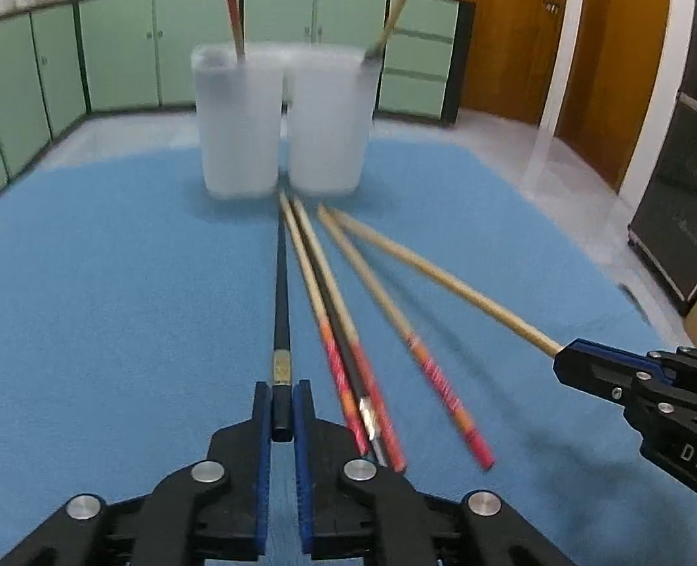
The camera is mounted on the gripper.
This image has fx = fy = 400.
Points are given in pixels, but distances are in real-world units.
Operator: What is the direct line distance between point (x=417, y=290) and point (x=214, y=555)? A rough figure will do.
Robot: approximately 23 centimeters
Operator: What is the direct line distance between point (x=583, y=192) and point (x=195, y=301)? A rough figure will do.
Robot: approximately 213 centimeters
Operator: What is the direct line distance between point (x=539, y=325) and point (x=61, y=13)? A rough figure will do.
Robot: approximately 232 centimeters
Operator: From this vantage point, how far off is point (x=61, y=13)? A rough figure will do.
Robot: approximately 129 centimeters
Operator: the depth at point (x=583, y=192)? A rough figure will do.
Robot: approximately 182 centimeters
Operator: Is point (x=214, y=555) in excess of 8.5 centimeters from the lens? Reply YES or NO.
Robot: NO
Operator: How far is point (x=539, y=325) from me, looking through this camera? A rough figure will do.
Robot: approximately 26 centimeters
